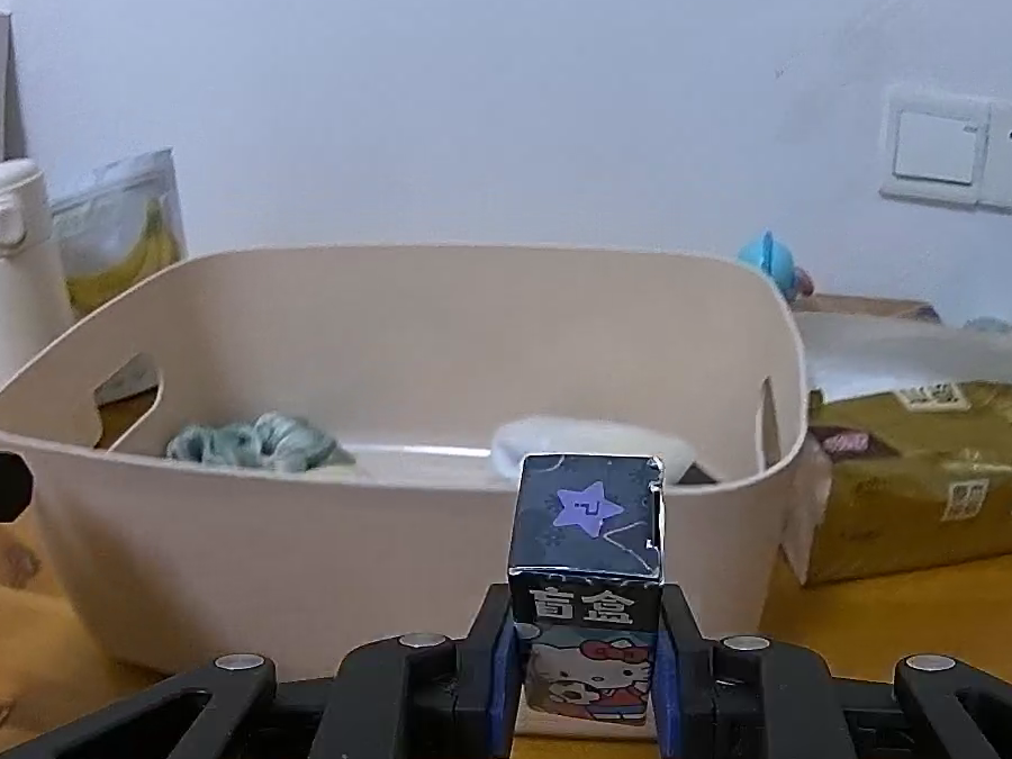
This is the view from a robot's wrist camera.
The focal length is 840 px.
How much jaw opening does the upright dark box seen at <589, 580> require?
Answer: 2.1cm
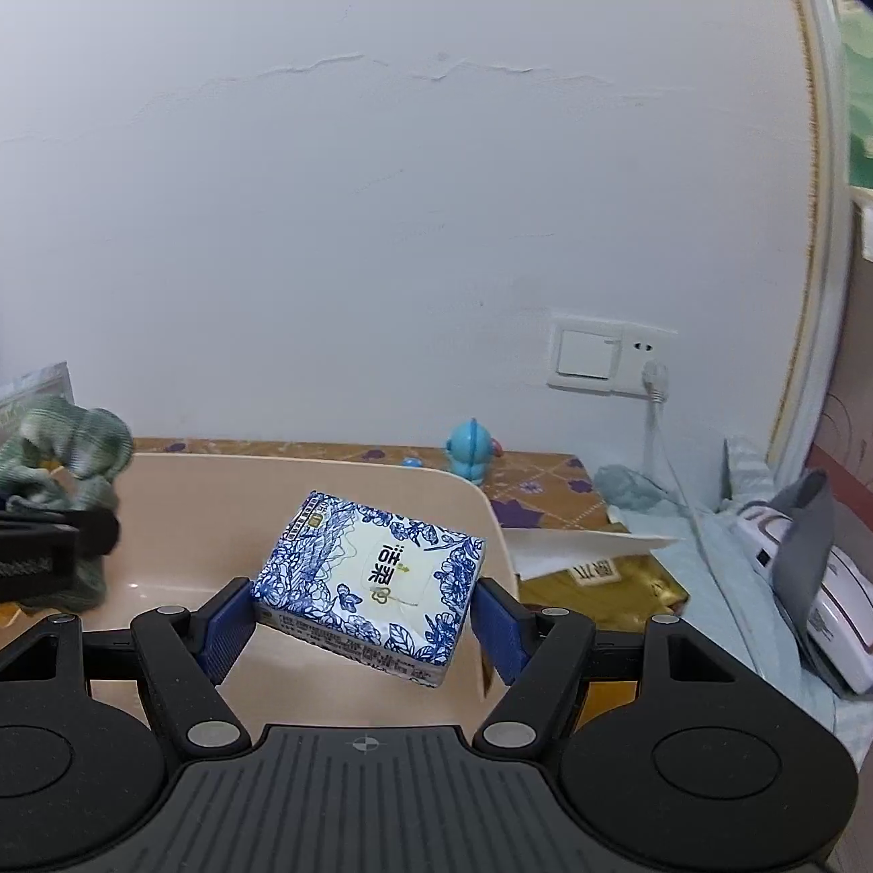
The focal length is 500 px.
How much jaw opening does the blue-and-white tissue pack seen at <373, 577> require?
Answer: 5.7cm
